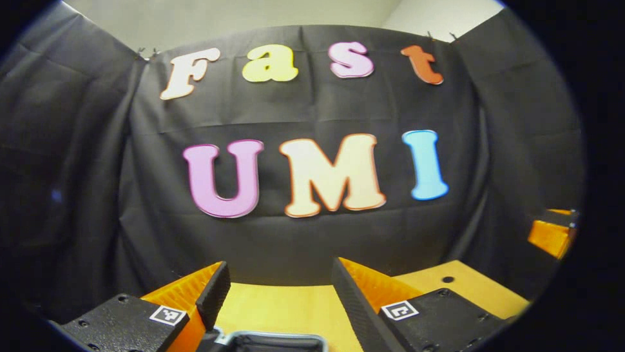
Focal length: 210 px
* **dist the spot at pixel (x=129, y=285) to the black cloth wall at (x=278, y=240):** 0.840 m
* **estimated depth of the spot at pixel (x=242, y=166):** 0.677 m
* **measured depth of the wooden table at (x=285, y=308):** 0.545 m
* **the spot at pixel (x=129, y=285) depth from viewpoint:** 0.566 m
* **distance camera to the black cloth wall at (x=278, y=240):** 0.706 m
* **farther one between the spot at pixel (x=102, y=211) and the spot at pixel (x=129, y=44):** the spot at pixel (x=129, y=44)
